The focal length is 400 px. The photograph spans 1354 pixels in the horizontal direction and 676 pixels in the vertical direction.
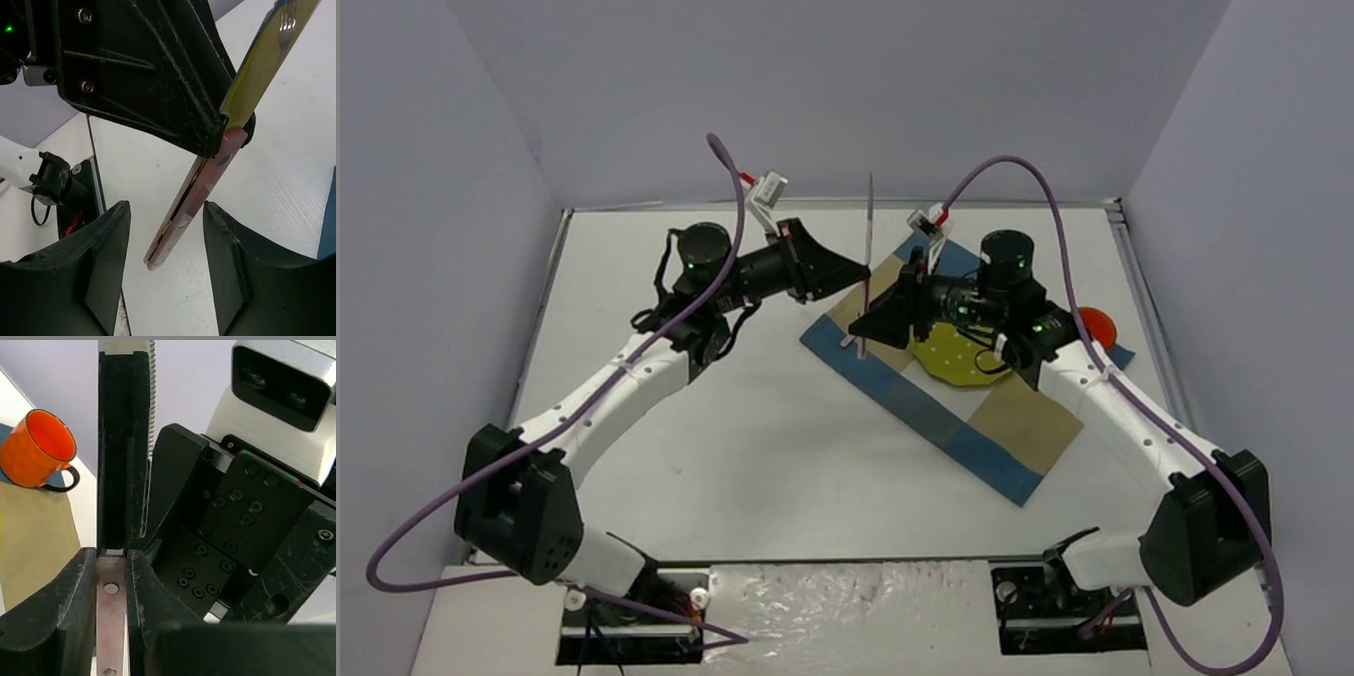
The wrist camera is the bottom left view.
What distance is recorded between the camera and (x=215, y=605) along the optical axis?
21.2cm

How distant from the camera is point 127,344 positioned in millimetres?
106

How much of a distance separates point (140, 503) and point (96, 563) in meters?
0.025

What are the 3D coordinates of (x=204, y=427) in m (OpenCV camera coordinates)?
(0.063, -0.142, 0.716)

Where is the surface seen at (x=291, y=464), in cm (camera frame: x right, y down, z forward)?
(5.6, -2.0, 18.7)

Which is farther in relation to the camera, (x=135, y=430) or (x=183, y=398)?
(x=183, y=398)

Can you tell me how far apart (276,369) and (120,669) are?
13.4 centimetres

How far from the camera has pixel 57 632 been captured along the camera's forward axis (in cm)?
7.1

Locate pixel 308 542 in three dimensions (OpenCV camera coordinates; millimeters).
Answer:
(58, 14, 171)

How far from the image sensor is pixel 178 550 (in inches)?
8.31

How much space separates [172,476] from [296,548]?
6.2 cm

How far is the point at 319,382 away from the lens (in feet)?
0.489

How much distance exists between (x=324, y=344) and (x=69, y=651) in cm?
13.8

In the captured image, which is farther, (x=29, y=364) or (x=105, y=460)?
(x=29, y=364)

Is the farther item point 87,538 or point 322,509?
point 87,538

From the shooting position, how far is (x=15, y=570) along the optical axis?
0.488 metres

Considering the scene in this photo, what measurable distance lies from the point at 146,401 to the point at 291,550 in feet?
0.318

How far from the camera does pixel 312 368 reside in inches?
5.87

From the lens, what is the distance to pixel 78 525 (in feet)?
2.066

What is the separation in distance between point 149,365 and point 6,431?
0.553 m

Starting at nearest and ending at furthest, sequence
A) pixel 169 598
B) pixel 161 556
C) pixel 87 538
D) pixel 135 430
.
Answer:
pixel 169 598
pixel 135 430
pixel 161 556
pixel 87 538

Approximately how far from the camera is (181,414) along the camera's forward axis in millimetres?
713

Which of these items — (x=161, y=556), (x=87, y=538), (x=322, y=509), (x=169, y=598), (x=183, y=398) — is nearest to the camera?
(x=169, y=598)
